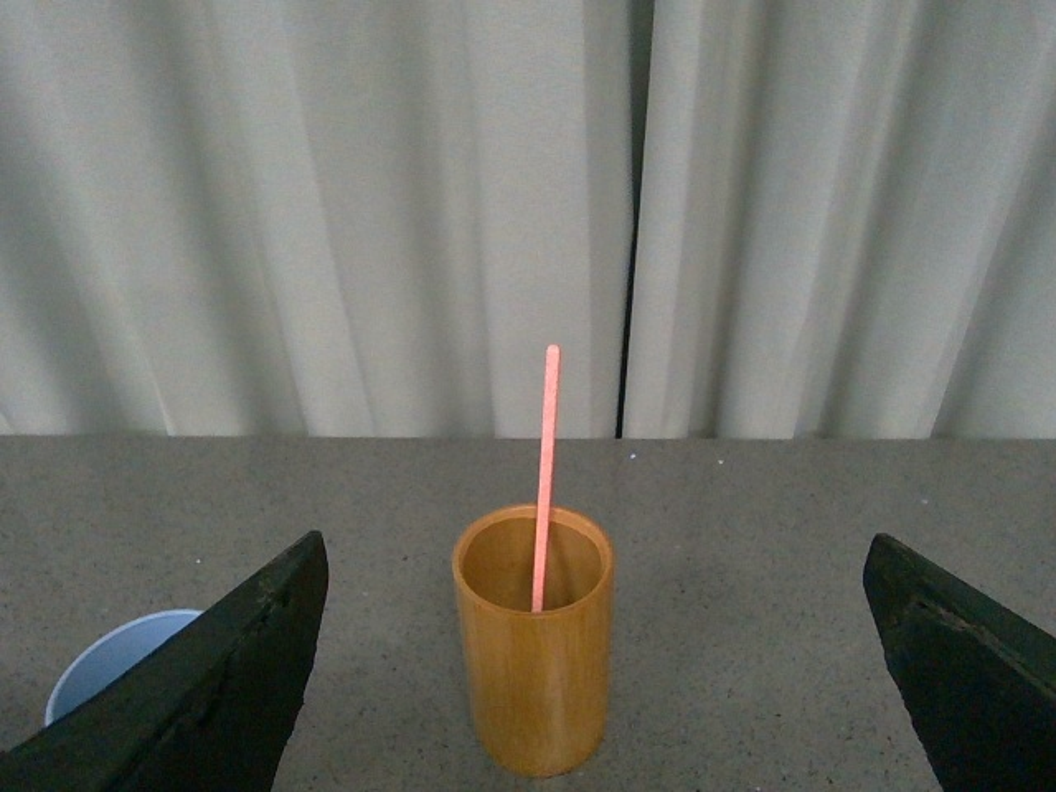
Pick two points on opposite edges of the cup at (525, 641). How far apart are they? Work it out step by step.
Actual span ≈ 7.2 cm
Opposite edges: (462, 641), (609, 641)
Apparent span = 609 - 462 = 147 px
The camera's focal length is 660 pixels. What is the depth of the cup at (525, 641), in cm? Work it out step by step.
Depth = focal length · actual span / apparent span = 660 · 7.2 / 147 = 32.3 cm
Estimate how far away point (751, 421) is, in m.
0.656
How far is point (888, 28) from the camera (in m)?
0.470
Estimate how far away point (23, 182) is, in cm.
56.7
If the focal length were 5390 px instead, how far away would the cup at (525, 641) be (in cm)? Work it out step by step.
Depth = focal length · actual span / apparent span = 5390 · 7.2 / 147 = 264.0 cm
